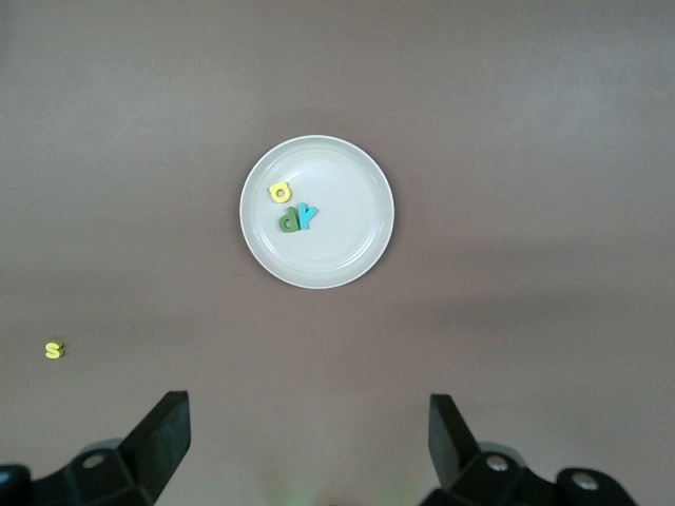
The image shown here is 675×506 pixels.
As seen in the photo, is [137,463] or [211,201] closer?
[137,463]

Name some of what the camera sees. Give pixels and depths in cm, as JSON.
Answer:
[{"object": "beige plate", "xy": [338, 173], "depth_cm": 53.3}]

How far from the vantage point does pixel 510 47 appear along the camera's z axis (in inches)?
19.90

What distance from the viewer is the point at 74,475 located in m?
0.10

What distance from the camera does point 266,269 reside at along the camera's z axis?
0.54 meters

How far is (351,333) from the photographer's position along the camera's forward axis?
0.59m

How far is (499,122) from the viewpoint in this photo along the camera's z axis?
52.5 cm

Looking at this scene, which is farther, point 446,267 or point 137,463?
point 446,267

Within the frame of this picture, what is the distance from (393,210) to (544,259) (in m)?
0.23

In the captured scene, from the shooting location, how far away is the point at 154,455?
12.1 centimetres

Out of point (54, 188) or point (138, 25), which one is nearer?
point (138, 25)

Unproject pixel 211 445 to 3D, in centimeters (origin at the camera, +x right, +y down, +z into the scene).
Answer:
(-19.9, 29.6, 62.8)

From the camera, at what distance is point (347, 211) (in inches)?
21.45

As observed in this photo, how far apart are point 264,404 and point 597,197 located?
0.56 m

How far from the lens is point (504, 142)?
53.1cm

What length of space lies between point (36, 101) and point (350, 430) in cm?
62.4

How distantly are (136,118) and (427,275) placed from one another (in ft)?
1.43

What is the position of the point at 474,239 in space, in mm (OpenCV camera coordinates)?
(183, -20, 558)
